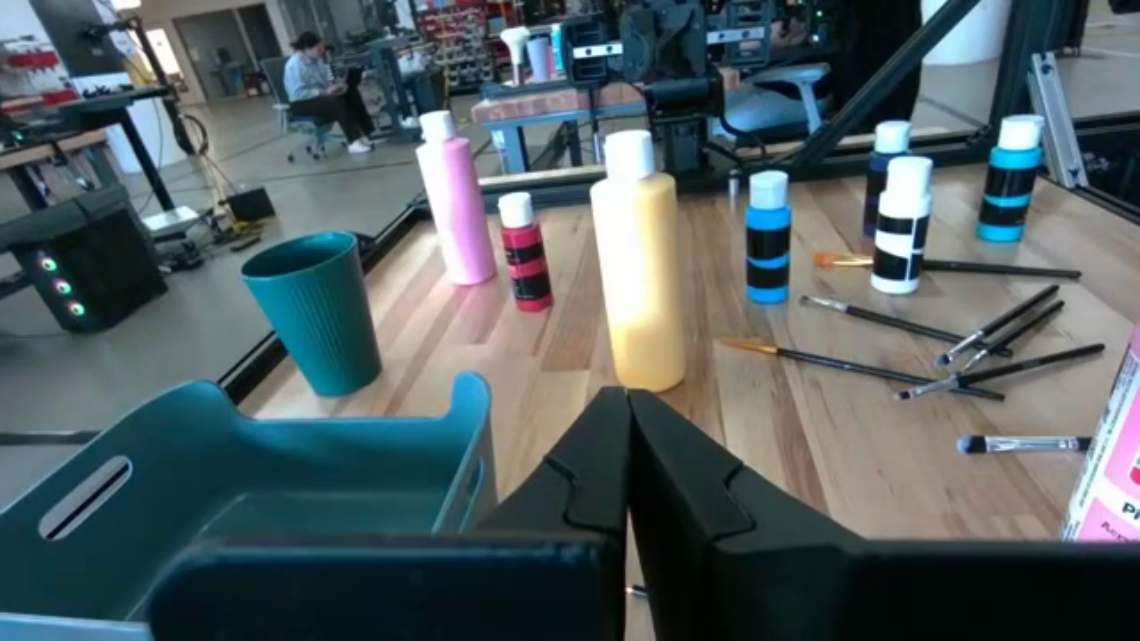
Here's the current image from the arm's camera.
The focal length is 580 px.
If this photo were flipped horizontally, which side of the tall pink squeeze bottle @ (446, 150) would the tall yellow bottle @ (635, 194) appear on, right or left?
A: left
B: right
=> A
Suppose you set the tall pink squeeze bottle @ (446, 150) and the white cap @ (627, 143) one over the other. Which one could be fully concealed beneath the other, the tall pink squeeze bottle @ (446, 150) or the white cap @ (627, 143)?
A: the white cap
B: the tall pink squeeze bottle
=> A
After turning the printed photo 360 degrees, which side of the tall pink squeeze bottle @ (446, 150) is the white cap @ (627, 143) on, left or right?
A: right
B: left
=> A
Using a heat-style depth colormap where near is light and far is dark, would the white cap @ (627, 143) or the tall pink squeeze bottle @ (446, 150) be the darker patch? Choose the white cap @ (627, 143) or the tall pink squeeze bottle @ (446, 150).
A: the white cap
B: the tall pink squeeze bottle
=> B
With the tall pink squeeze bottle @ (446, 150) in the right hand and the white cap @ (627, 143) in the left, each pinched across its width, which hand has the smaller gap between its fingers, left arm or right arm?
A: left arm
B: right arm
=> A
